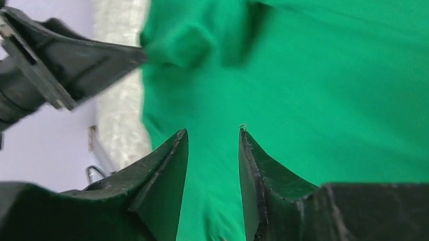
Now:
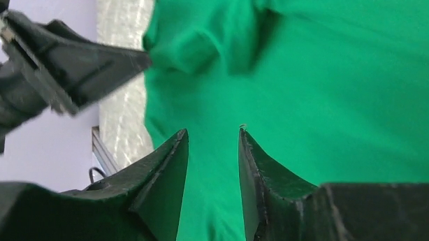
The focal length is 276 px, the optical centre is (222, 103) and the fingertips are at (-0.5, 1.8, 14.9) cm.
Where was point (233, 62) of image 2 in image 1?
[226, 54]
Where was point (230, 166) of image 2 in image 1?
[224, 155]
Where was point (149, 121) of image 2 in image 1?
[145, 117]
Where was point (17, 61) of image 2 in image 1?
[15, 57]
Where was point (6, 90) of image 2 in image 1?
[5, 86]
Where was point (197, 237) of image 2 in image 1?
[193, 228]
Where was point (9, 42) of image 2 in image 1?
[7, 38]
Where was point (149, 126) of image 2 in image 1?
[146, 122]
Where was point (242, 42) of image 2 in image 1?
[234, 35]
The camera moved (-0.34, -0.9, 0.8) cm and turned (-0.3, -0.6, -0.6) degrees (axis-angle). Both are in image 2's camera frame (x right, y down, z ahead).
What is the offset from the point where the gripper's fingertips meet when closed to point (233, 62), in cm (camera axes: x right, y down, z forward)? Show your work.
In image 1: (226, 54)
Lens distortion: small
Without the rotation = (226, 54) rotated by (0.3, 0.6, 0.6) degrees = (229, 53)
Shift in y = 53 - 62 = -9 px, too small to triangulate
Depth by eye: about 22.0 cm
Right of the camera = (x - centre x) * depth / focal length = (233 - 222) * 22.0 / 276 = 0.9 cm
Down from the camera = (y - centre y) * depth / focal length = (62 - 103) * 22.0 / 276 = -3.3 cm
From the fingertips = (right, down, depth) - fingertips = (0.9, -3.3, 22.0) - (-0.5, 1.8, 14.9) = (1.4, -5.1, 7.1) cm
Would closing now pinch that exact spot? no
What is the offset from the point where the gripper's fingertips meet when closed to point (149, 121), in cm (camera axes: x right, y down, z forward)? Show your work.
In image 1: (145, 117)
Lens distortion: small
Without the rotation = (145, 117) rotated by (0.3, 0.6, 0.6) degrees = (148, 115)
Shift in y = 115 - 121 = -6 px, too small to triangulate
Depth by eye: about 39.4 cm
Right of the camera = (x - centre x) * depth / focal length = (149 - 222) * 39.4 / 276 = -10.4 cm
Down from the camera = (y - centre y) * depth / focal length = (121 - 103) * 39.4 / 276 = 2.6 cm
From the fingertips = (right, down, depth) - fingertips = (-10.4, 2.6, 39.4) - (-0.5, 1.8, 14.9) = (-9.9, 0.8, 24.5) cm
Would closing now pinch that exact spot? no
